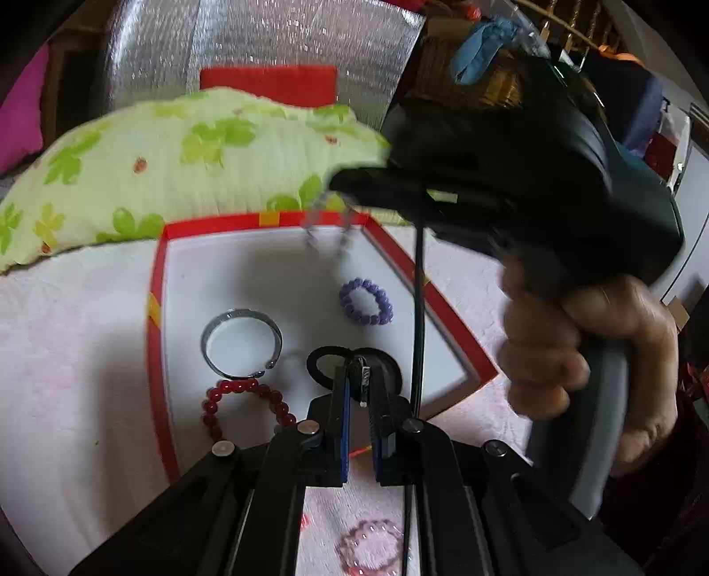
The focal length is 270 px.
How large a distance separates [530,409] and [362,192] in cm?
13.9

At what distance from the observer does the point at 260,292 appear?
238 millimetres

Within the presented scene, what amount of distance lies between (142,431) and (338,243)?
0.943ft

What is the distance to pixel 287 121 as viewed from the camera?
34.4 cm

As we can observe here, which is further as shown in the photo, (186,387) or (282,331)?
(282,331)

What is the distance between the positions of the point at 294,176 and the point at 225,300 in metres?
0.181

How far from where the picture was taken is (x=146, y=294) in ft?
0.664

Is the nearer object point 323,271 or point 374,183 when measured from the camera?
point 374,183

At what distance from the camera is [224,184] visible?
26.8cm

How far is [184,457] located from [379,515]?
13.0cm

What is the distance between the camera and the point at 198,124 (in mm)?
257

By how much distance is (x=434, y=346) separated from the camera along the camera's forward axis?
25.6cm

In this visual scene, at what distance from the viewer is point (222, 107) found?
32.4 cm

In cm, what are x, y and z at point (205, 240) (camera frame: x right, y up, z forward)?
(-16.5, 7.1, 26.5)

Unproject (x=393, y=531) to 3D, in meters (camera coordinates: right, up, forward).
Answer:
(0.026, -0.149, 0.131)

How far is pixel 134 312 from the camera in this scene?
18.6 cm
